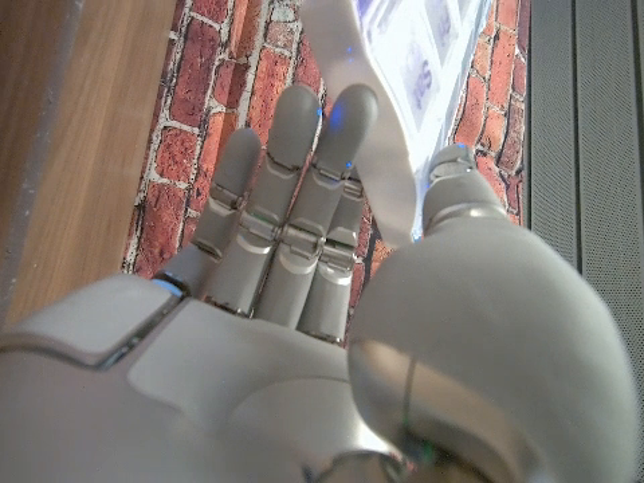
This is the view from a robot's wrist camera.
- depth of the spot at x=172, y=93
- about 49.9 centimeters
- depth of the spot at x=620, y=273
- about 116.7 centimeters
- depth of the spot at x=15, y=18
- about 16.5 centimeters
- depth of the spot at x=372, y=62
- about 9.7 centimeters
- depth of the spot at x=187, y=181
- about 49.3 centimeters
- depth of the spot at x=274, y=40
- about 57.4 centimeters
